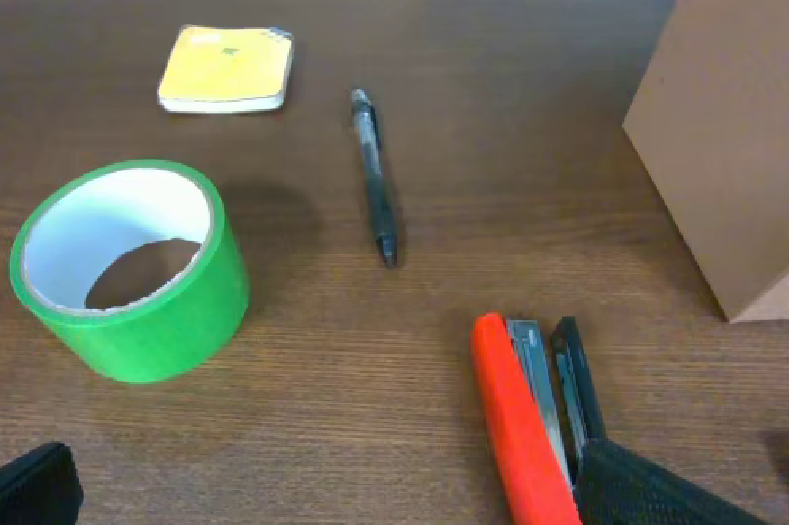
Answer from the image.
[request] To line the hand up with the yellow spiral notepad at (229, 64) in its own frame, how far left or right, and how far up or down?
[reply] The gripper should go 0.071 m to the left and 0.055 m up.
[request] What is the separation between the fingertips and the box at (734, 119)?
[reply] That's about 0.226 m.
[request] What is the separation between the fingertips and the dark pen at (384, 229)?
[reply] That's about 0.177 m.
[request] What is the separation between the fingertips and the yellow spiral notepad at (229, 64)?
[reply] That's about 0.321 m.
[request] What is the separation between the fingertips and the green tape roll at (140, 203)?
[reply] That's about 0.191 m.
